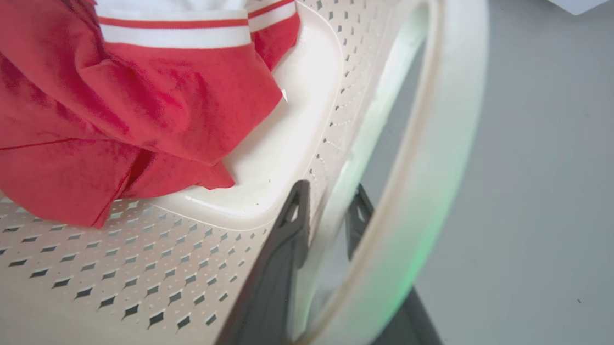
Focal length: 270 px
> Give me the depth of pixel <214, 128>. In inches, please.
Depth: 7.4 inches.
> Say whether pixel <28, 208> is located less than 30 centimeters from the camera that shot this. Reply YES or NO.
YES
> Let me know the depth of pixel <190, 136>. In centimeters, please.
The camera is 17.8 centimeters from pixel <190, 136>.
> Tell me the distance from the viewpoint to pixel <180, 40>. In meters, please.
0.156 meters or so.
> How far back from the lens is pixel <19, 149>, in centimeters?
Its depth is about 16.7 centimeters.
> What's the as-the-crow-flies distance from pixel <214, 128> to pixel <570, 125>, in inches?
Estimated: 17.0 inches.
